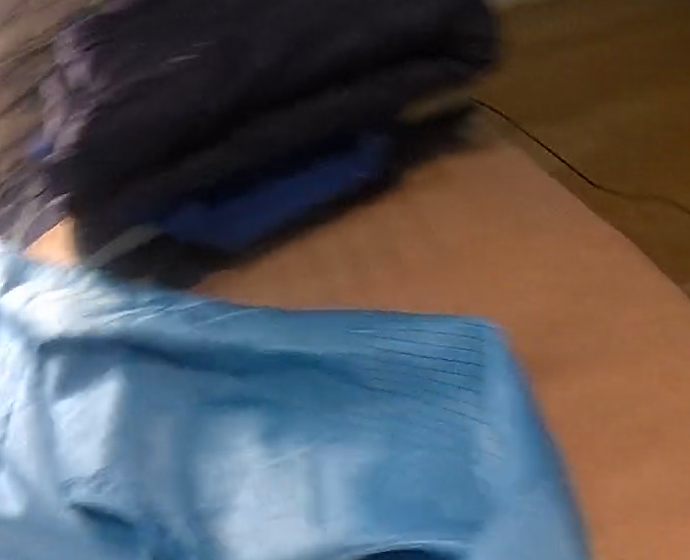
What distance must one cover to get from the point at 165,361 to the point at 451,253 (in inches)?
6.68

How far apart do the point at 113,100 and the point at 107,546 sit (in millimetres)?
262

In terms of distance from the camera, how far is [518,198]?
1.162 feet

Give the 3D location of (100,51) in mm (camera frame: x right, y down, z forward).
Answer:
(-185, -181, 412)

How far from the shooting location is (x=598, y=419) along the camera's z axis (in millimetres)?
221

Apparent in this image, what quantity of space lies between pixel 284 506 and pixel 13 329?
0.38m

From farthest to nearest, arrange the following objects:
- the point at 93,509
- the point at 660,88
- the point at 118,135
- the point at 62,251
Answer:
the point at 660,88 > the point at 62,251 > the point at 118,135 > the point at 93,509

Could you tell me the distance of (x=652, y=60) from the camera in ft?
3.79

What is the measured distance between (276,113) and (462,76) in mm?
113

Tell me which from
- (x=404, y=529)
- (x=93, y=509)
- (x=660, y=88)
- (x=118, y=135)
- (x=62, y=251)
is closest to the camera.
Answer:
(x=404, y=529)

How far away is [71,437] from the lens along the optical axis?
0.32m

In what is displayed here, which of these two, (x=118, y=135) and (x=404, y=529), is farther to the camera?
(x=118, y=135)

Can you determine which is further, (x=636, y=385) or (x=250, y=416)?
(x=250, y=416)

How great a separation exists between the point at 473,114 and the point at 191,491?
0.35 metres

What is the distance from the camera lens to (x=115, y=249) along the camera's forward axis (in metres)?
0.40

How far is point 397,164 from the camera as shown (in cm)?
44.0

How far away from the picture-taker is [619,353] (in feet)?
0.79

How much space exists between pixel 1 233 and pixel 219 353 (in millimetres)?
738

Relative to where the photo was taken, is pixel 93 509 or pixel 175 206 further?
pixel 175 206

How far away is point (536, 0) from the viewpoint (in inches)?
65.32

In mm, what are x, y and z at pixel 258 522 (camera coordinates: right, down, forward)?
(-39, 101, 241)

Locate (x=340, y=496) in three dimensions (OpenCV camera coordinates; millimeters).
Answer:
(-3, 86, 232)

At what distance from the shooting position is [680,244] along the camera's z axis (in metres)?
0.71
